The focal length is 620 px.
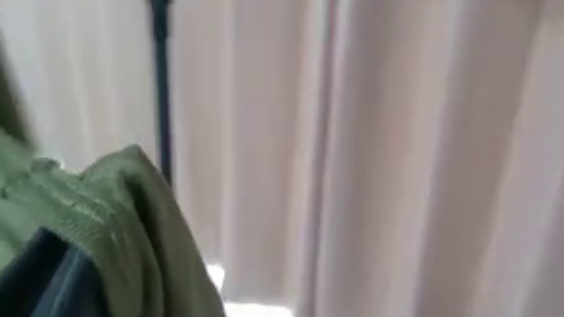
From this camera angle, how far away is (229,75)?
3.401 feet

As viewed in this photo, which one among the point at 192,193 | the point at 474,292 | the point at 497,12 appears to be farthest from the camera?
the point at 192,193

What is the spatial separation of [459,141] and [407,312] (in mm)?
347

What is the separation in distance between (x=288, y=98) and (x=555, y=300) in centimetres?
51.1

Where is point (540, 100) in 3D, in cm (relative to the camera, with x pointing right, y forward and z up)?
(32.6, 77.2, 7.3)

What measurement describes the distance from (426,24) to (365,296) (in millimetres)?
503

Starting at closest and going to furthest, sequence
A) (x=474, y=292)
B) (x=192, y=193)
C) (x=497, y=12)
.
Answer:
(x=497, y=12), (x=474, y=292), (x=192, y=193)

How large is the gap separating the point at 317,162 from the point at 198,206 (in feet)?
1.170

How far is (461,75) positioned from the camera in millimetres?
796

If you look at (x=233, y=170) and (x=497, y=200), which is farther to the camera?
(x=233, y=170)

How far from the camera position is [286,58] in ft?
3.232

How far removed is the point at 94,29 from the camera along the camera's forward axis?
3.970 feet

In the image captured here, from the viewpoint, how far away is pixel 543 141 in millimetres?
789

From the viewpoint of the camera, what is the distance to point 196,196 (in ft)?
4.239

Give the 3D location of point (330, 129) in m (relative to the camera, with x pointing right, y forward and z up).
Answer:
(0.078, 0.978, 0.044)

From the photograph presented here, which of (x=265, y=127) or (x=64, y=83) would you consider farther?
(x=64, y=83)

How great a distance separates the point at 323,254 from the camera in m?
1.093

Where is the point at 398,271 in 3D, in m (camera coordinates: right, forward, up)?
(0.197, 1.038, -0.191)

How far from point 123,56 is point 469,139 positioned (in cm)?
67.9

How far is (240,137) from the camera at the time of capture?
1083mm

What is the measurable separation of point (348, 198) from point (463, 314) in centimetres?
26.7

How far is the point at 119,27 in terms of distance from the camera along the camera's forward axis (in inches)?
45.77

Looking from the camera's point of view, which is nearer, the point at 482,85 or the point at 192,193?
the point at 482,85
